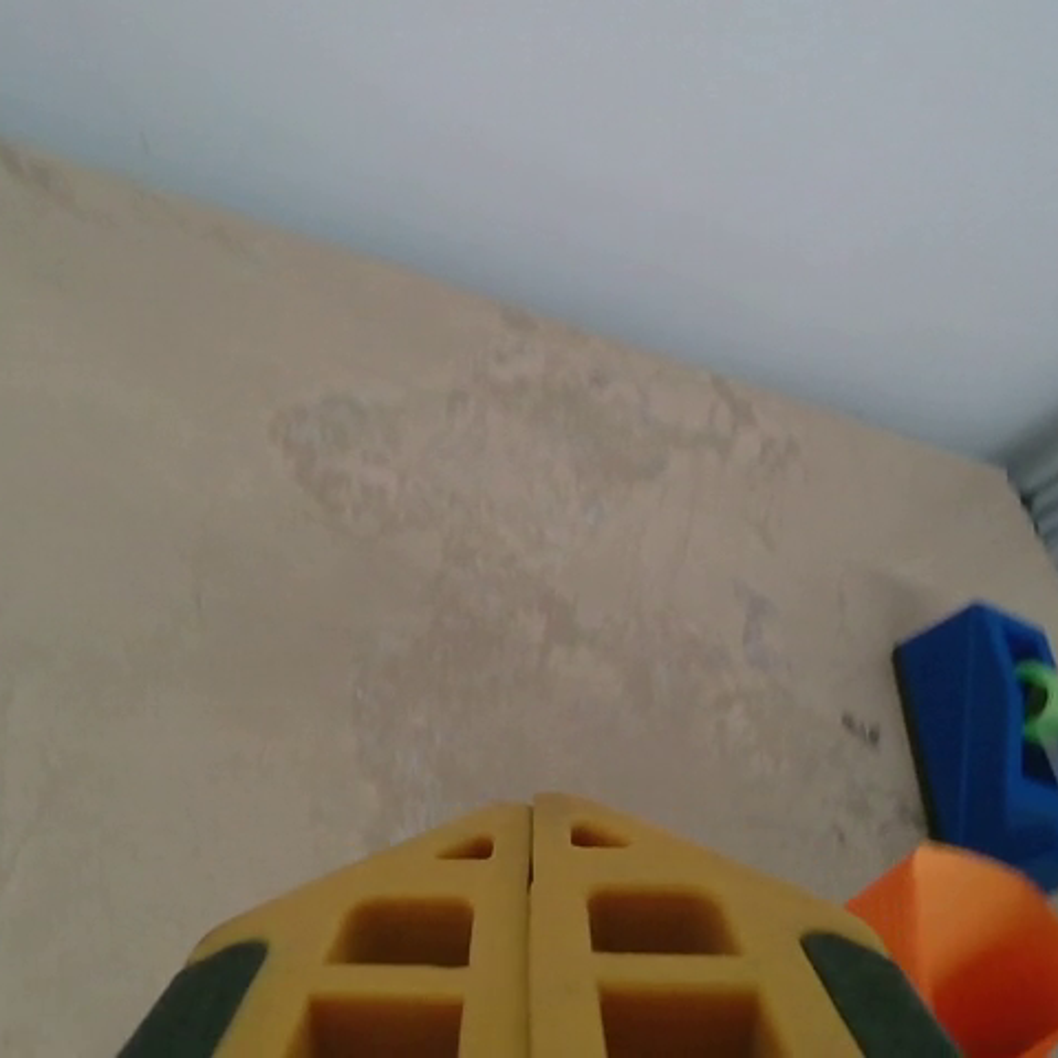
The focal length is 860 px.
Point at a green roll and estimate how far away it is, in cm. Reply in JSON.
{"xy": [1052, 693], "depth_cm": 46.2}
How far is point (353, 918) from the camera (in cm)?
6.9
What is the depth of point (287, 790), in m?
0.31
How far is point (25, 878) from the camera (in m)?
0.26
